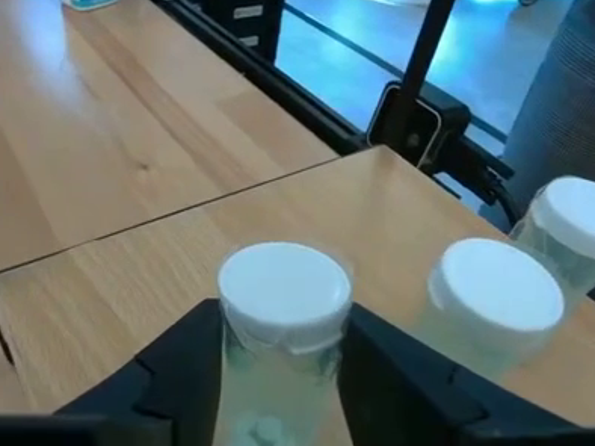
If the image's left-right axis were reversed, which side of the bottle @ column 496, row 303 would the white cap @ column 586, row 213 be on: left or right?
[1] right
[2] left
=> [2]
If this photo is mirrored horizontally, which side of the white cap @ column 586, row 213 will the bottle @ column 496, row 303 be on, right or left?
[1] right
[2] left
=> [1]
